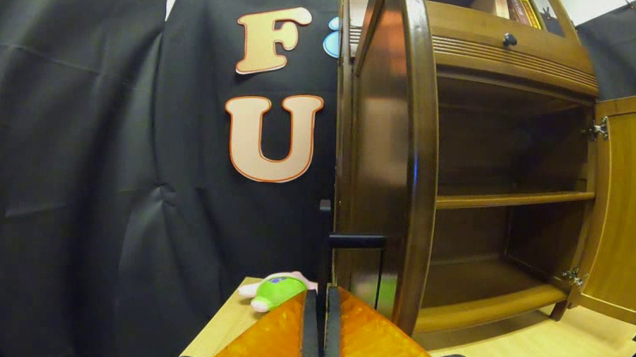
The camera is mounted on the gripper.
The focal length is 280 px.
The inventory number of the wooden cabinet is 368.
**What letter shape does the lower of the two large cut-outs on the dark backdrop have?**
The letter U

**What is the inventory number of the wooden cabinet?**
368

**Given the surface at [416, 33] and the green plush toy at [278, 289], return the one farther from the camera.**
The green plush toy at [278, 289] is farther.

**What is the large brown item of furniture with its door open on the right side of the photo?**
A wooden cabinet

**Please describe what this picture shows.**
A gripper with orange parts points toward a black cloth backdrop bearing large letter cut-outs, beside an open brown wooden cabinet with empty shelves and a green and pink soft-looking object on a light wooden surface.

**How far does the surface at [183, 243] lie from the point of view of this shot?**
I'd say 85.1 centimeters.

